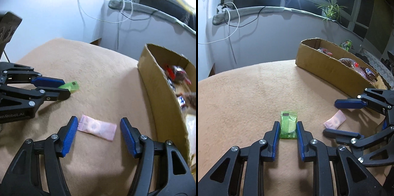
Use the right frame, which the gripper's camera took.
the counter seen at [233, 96] camera range (m): 0.132
3D distance between the green snack packet seen at [288, 125] and the counter seen at [233, 96] (m): 0.106
Distance (the surface at [335, 147], the long cardboard box seen at [327, 68]) (m): 0.157
more remote of the green snack packet seen at [288, 125] and the long cardboard box seen at [327, 68]: long cardboard box
farthest of the surface at [326, 41] and the surface at [324, 89]: surface at [326, 41]
